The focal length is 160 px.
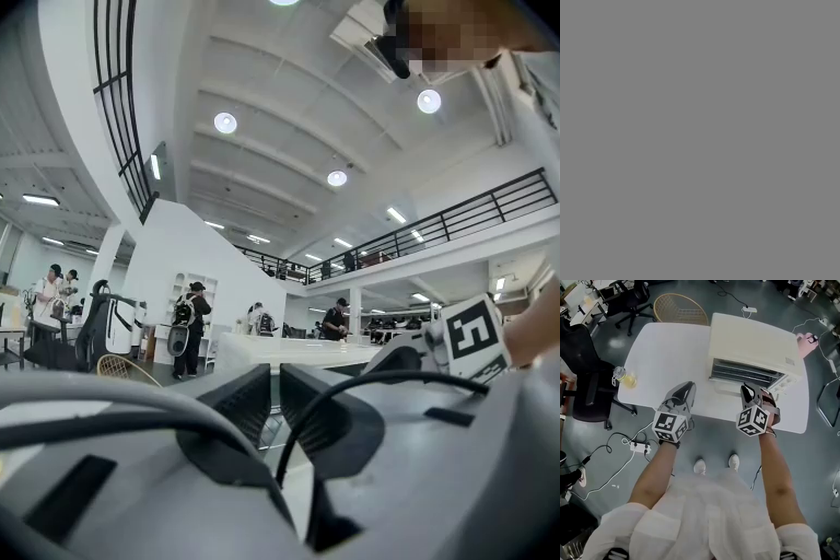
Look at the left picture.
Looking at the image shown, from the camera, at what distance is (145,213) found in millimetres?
3182

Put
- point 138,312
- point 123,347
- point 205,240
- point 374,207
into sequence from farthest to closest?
point 374,207, point 205,240, point 138,312, point 123,347

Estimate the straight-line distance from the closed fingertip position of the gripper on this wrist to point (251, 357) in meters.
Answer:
0.139

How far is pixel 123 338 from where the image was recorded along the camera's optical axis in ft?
5.729

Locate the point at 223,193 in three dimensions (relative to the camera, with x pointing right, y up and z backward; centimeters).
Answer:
(-233.8, 362.3, -622.2)

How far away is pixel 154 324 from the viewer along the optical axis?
107.67 inches

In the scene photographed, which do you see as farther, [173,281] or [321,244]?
[321,244]

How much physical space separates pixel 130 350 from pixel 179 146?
5.238m

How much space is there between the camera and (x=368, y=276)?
4.261 m

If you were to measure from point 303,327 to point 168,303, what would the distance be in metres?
5.890

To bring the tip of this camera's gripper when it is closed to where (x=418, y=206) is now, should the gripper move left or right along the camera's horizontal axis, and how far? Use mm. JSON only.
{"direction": "right", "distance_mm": 3946}

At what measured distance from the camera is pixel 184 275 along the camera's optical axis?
10.699 ft

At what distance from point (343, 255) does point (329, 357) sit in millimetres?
5973

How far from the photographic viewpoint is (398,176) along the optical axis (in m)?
3.914

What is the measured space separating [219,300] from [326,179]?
5.519 meters

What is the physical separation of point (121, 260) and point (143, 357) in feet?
13.458

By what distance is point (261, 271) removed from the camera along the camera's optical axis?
174.92 inches

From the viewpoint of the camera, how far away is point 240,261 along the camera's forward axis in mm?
4119

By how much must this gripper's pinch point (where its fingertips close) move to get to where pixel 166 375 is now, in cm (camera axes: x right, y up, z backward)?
(-177.7, -145.7, -192.0)

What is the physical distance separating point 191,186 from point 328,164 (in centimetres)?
538.2

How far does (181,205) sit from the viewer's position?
364.6 centimetres

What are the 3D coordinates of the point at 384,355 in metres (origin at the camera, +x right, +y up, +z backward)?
(0.159, -0.115, -0.214)

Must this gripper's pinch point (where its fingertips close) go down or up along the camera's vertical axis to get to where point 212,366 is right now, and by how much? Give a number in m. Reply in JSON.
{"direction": "down", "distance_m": 1.719}

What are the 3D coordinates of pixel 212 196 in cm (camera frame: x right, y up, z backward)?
(-292.5, 363.4, -632.1)

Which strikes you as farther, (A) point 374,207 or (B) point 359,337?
(A) point 374,207

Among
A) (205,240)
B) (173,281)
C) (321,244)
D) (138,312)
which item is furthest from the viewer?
(321,244)

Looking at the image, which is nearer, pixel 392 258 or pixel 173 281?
pixel 173 281
